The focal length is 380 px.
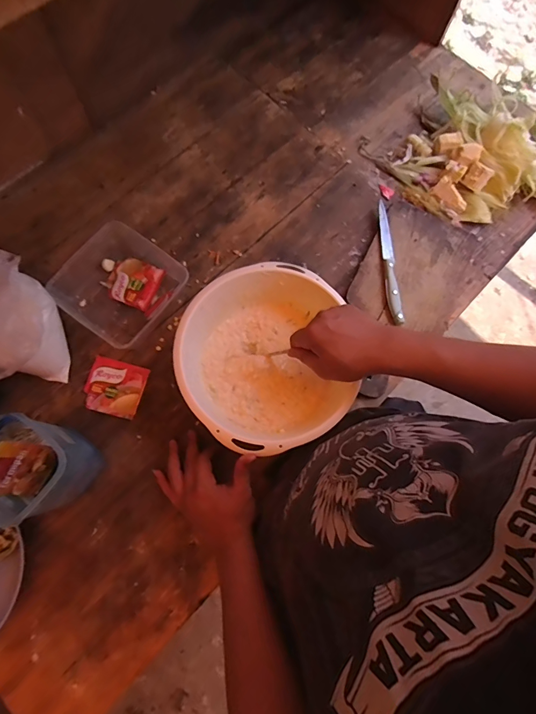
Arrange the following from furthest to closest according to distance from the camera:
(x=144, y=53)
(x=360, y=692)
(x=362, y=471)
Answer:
1. (x=144, y=53)
2. (x=362, y=471)
3. (x=360, y=692)

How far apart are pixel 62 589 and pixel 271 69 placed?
930 millimetres

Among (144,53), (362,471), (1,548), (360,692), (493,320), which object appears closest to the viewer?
(360,692)

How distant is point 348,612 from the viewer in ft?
0.754

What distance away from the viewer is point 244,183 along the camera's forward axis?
66.8 centimetres

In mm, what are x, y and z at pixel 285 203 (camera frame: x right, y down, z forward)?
(31, -269, 661)

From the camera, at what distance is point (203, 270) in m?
0.620

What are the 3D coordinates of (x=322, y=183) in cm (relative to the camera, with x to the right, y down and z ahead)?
(9.7, -31.0, 67.5)

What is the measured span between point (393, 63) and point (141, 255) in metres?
0.635

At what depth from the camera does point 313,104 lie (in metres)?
0.720

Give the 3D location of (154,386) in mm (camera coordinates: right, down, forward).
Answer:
(-172, 45, 575)

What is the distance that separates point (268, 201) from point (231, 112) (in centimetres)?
19.6

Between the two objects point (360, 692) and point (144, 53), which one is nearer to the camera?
point (360, 692)

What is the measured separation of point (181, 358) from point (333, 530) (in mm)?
281

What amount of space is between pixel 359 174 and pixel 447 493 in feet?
1.987

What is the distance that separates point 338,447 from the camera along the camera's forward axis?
39.2cm

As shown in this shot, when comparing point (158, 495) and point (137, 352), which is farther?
point (137, 352)

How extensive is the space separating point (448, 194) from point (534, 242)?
1208mm

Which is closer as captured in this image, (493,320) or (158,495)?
(158,495)

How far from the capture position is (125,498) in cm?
53.0

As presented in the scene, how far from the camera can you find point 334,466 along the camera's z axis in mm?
363

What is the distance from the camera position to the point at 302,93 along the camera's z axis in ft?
2.368

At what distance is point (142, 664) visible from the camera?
487 millimetres
